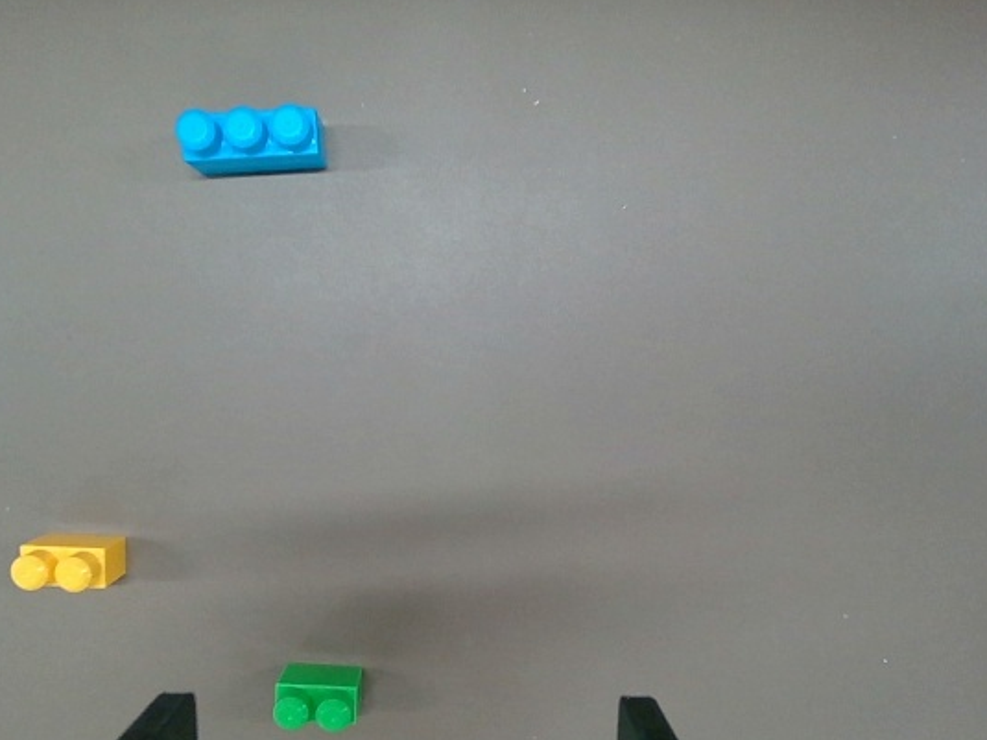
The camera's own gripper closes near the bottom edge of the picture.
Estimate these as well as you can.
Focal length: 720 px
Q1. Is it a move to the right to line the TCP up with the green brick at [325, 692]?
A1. no

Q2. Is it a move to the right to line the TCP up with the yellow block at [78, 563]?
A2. no

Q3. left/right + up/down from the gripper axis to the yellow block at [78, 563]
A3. The gripper should go 26.4 centimeters left and 5.7 centimeters down.

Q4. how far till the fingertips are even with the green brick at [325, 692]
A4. Around 36.6 centimeters to go.

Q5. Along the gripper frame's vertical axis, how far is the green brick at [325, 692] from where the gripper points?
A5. The up/down offset of the green brick at [325, 692] from the tool axis, in the end effector's frame, is 16.2 centimeters down.

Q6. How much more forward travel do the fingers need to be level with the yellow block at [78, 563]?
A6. That'd be 34.7 centimeters.

